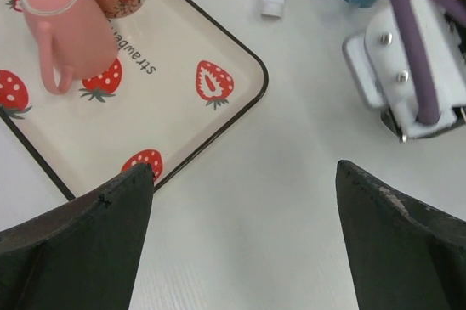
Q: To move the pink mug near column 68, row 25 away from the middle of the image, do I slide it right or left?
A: Left
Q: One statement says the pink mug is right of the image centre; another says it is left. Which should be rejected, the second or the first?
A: The first
